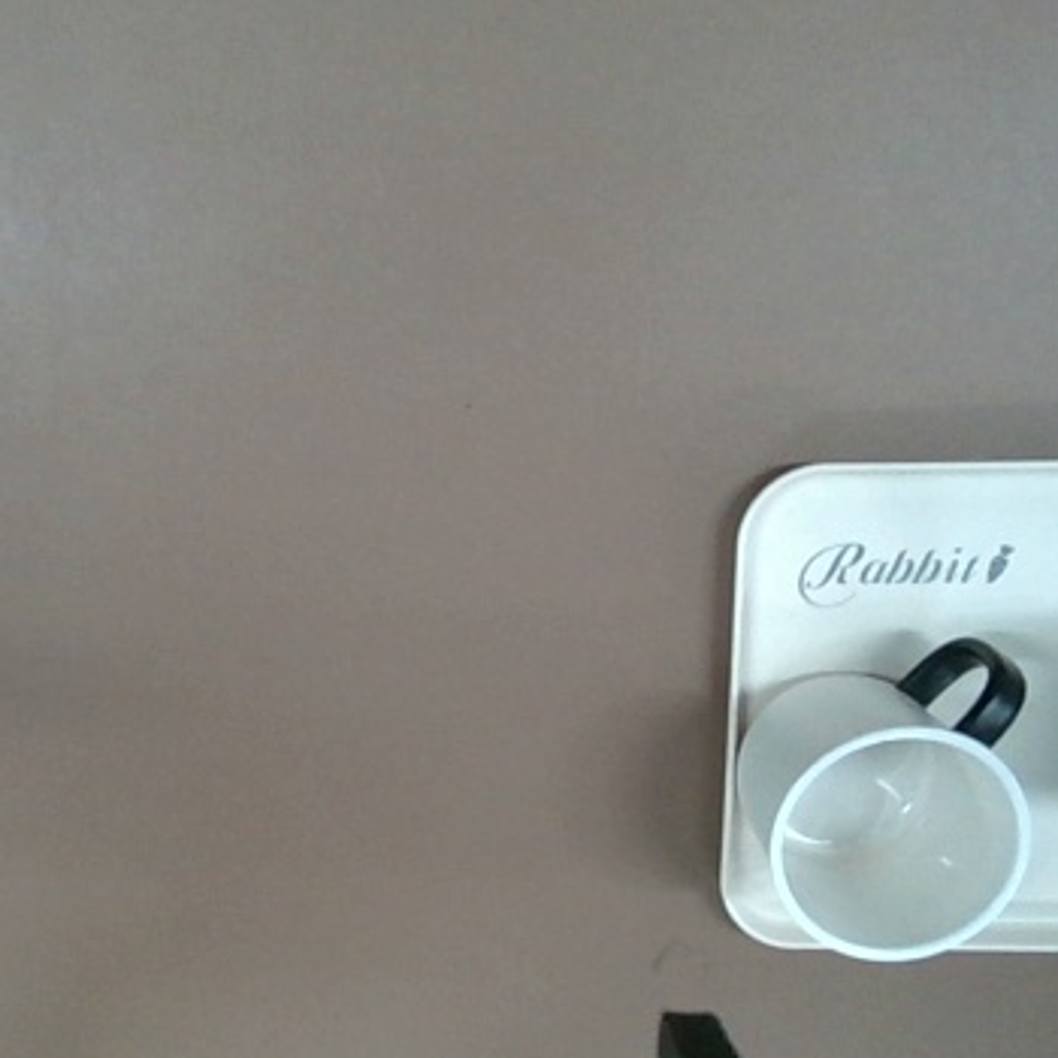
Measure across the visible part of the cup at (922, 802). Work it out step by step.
Physical size ~ 9.3 cm
Edge pixels: (762, 844), (1014, 779)
Size in pixels = sqrt((1014 - 762)**2 + (844 - 779)**2) = 260 px
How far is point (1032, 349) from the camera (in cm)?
46.8
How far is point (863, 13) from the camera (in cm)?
44.3
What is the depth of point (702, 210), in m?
0.465
